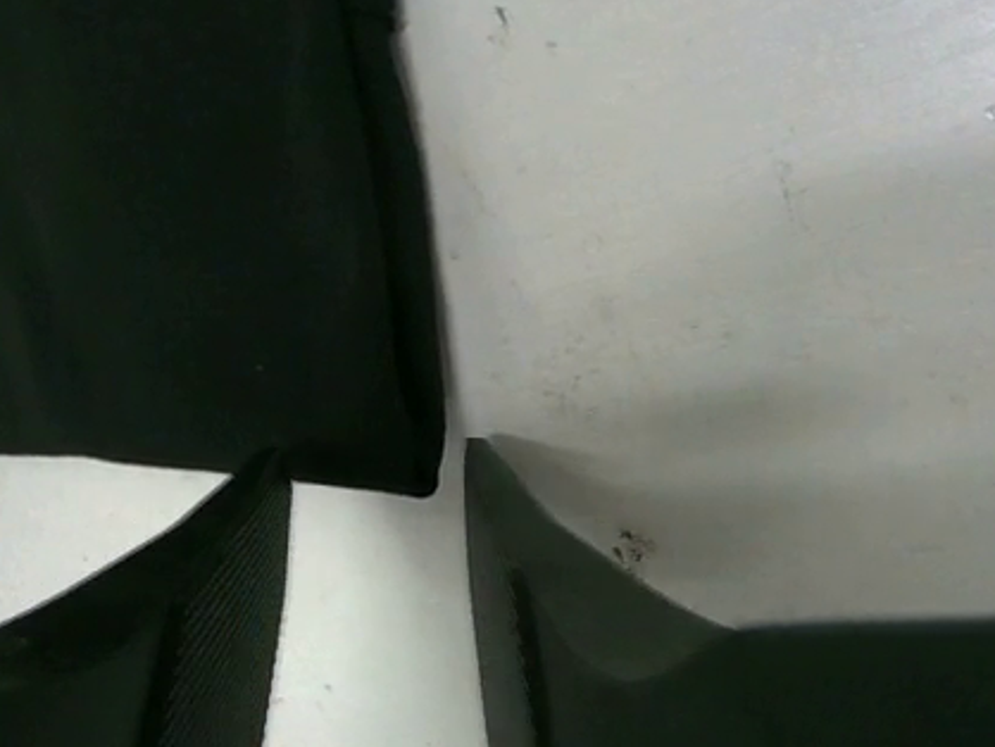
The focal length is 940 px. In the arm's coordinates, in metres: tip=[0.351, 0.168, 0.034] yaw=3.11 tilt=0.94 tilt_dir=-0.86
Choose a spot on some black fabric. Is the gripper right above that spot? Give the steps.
Black fabric: pixel (46, 113)
Spot straight below the gripper: (416, 447)
Gap right in the picture ≈ -0.108 m
Gap up in the picture ≈ 0.057 m
Picture right, in the arm's axes = (cos(yaw), sin(yaw)) = (cos(3.11), sin(3.11)) = (-1.000, 0.032)
Picture up, in the arm's axes = (-sin(yaw), cos(yaw)) = (-0.032, -1.000)
Move = gap right · picture right + gap up · picture up = -0.108 · (-1.000, 0.032) + 0.057 · (-0.032, -1.000) = (0.106, -0.060) m
Goal = tip + move = (0.351, 0.168) + (0.106, -0.060) = (0.457, 0.108) m
Length of the move = √(0.106² + (-0.060)²) = 0.122 m
Lined up (within 0.02 m)? 0.122 ≥ 0.02, so no
